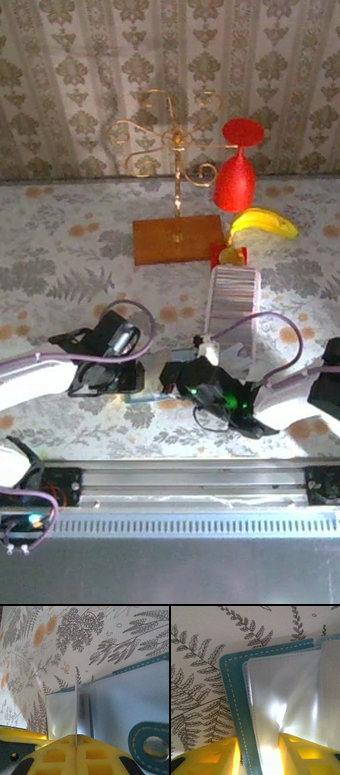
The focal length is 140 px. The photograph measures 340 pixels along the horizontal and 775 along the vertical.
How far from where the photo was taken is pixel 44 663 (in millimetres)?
205

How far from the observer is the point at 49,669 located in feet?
0.625

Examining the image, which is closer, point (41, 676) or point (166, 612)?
point (166, 612)

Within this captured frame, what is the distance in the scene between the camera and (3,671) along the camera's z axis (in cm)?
37.8

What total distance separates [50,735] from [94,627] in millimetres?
129

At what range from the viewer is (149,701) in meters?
0.093

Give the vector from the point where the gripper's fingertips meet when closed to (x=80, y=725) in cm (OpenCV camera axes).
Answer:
(0.1, -0.2, 4.1)

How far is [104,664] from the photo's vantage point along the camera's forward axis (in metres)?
0.124

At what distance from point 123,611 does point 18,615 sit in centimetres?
32.8

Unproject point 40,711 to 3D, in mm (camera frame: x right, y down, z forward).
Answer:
(-63, 30, 194)

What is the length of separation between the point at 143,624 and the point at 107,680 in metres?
0.049

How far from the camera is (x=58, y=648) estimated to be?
0.596 feet

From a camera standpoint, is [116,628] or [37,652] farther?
[37,652]

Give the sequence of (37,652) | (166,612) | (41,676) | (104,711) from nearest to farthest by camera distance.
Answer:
(166,612) → (104,711) → (41,676) → (37,652)

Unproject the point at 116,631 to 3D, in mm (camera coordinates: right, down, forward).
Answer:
(27, -51, 119)

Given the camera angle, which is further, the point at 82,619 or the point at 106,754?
the point at 82,619

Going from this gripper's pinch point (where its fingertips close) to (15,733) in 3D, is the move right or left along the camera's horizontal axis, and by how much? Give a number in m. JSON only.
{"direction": "left", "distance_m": 0.071}

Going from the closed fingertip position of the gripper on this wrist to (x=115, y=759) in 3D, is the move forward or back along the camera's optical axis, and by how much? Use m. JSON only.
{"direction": "back", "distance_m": 0.030}

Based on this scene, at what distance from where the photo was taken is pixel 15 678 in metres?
0.296

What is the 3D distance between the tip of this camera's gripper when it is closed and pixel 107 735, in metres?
0.030

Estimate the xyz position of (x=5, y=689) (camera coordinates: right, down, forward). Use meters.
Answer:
(-0.203, -0.004, 0.340)

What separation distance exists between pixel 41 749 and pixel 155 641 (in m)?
0.098

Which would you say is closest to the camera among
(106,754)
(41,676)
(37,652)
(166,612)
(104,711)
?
(106,754)

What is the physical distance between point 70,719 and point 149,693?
7.7 cm

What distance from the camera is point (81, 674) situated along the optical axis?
142 millimetres

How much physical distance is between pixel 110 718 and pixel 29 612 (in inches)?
11.56

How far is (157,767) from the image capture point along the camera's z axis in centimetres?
8.5
